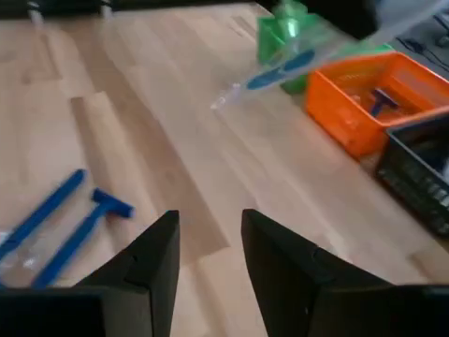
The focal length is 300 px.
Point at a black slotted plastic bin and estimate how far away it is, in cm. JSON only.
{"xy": [422, 141], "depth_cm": 32.1}
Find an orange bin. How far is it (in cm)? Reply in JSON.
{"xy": [340, 95], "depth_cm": 31.2}
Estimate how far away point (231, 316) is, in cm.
20.8
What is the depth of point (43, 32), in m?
0.446
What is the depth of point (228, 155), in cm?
31.3
